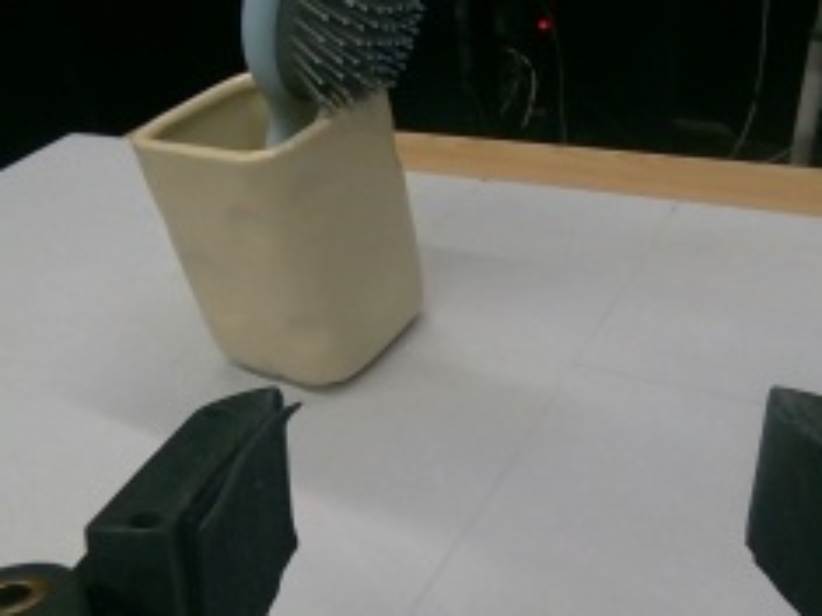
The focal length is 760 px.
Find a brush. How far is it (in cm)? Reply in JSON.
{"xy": [323, 43], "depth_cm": 25.6}
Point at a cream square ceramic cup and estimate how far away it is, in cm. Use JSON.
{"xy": [288, 225], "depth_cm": 27.2}
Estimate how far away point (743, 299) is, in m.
0.339
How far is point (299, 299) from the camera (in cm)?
29.0
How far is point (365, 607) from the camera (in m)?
0.243
